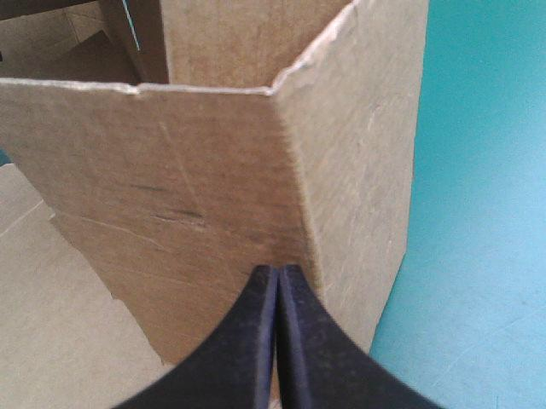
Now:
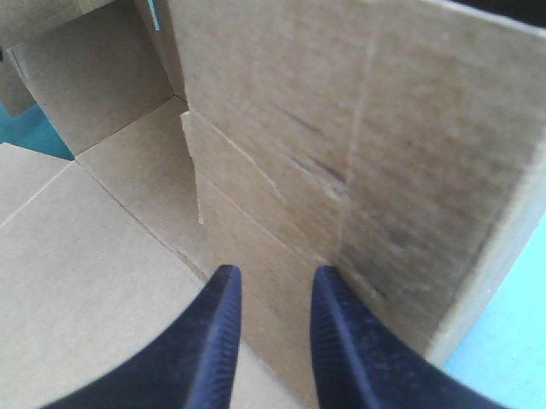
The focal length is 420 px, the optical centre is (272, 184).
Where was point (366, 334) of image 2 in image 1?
on the gripper
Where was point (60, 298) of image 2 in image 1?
[60, 286]
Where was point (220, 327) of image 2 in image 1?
on the gripper
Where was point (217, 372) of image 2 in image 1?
on the gripper
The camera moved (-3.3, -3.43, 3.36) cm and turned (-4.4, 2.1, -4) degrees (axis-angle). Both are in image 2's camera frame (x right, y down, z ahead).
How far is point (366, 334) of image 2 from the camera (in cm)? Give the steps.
Match in image 1: it moves with the camera, so can't triangulate
Estimated depth ≈ 8.3 cm
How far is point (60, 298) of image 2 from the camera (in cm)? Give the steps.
Match in image 1: (60, 286)
Lens distortion: small
With the camera's turn undone = (60, 286) rotated by (4.4, -2.1, 4) degrees = (38, 239)
Disparity in y = 239 - 298 = -59 px
Pixels from centre = 239 - 184 = 55 px
Depth = (focal length · move down - pixels from centre · move ahead) / disparity = (420 · (-3.43) - 55 · 3.36) / (-59) = (-1440.6 - 184.8) / (-59) = -1625.4 / (-59) = 27.5 cm
